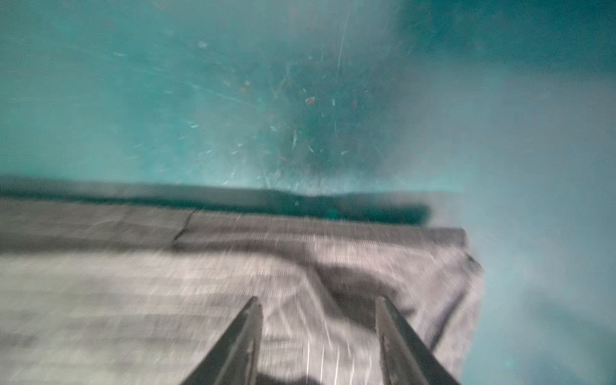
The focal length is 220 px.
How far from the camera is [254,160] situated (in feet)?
0.45

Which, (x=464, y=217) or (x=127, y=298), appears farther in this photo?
(x=464, y=217)

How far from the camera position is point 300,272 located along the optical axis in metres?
0.13

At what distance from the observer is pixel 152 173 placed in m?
0.13

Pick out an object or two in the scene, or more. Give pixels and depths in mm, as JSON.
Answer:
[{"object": "folded fabric", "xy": [200, 283], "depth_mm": 130}]

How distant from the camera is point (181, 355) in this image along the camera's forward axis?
13.2 centimetres

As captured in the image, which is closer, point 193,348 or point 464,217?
point 193,348

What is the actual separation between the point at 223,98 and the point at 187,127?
0.03m

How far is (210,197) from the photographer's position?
139 millimetres

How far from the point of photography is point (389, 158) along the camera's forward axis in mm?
141

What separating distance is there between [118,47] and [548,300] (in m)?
0.35

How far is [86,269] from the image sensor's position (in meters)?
0.12

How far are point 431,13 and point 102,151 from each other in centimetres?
20.6

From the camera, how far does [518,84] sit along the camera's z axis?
0.14 metres

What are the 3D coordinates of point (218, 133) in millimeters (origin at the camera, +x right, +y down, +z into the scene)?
(-56, -30, 130)

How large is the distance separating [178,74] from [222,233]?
89 mm

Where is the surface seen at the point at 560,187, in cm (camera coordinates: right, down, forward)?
(17.9, 0.0, 15.5)
